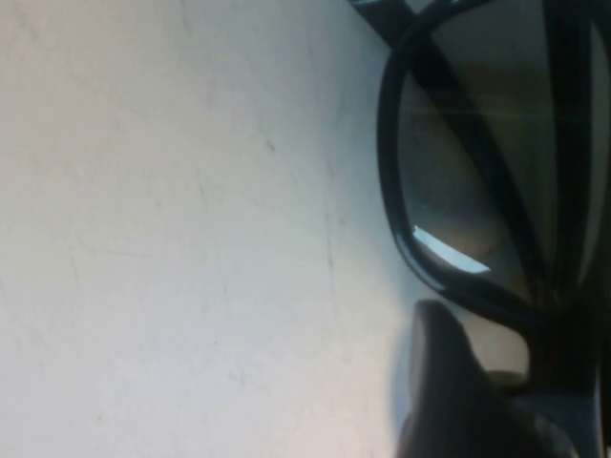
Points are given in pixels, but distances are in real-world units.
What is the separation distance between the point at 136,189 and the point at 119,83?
24mm

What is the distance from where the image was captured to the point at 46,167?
0.448 ft

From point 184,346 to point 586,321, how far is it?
0.305ft

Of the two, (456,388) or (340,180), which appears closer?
(456,388)

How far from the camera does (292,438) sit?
0.514 ft

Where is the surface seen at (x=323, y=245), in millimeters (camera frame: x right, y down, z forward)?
(5, 1, 142)

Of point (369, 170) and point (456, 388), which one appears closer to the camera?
point (456, 388)

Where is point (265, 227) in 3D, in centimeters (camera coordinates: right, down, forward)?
(-0.9, -0.3, 14.2)

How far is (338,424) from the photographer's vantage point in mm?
155

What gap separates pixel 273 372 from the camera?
152mm

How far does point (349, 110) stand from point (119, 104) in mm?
53

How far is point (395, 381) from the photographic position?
15.1 cm

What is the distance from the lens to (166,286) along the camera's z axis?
0.144 metres

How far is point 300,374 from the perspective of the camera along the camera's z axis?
15.3cm

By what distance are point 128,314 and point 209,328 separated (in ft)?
0.067

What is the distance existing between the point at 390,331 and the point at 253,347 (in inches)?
1.40

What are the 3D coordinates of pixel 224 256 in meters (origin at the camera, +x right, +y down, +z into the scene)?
(-0.020, 0.004, 0.143)

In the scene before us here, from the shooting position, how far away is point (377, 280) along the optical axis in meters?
0.140

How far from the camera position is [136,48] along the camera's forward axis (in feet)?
0.431

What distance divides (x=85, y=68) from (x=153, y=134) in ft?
0.067
